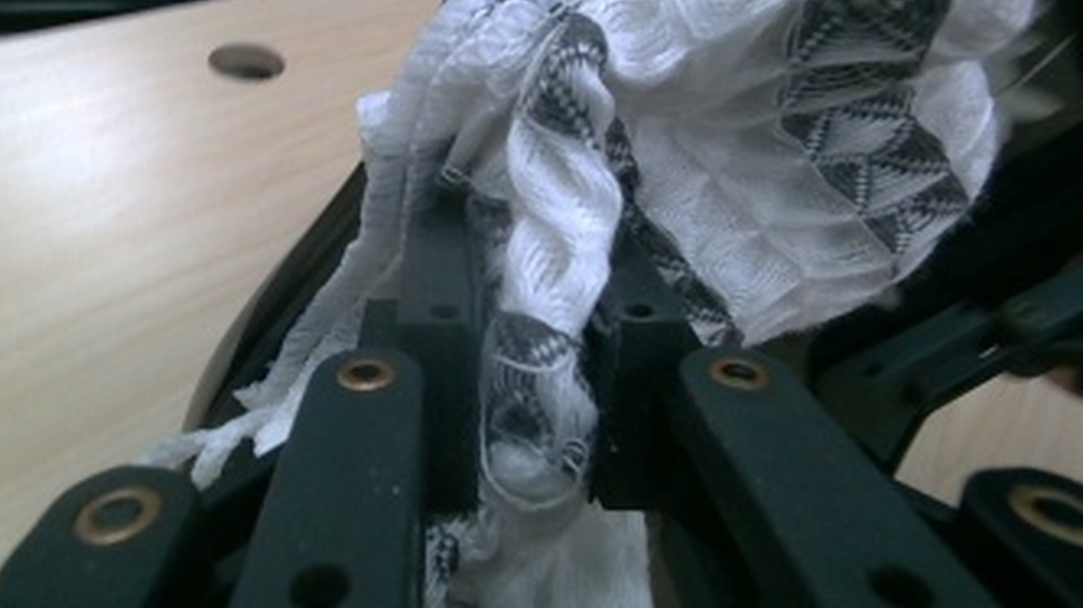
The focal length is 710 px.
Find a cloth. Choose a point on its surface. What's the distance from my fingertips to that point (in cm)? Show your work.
Where the fingertips would meet: pixel (506, 264), depth ≈ 11.4 cm
Cloth: pixel (691, 79), depth ≈ 8.9 cm
Ahead = object depth - fingertip depth = 8.9 - 11.4 = -2.5 cm
Right of the fingertips ≈ 2.1 cm
Down from the fingertips ≈ -2.5 cm
Distance = √(ahead² + right² + down²) = √((-2.5)² + 2.1² + (-2.5)²) = 4.1 cm
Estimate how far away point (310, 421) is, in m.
0.063
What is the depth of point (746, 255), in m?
0.099
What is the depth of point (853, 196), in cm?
9.6
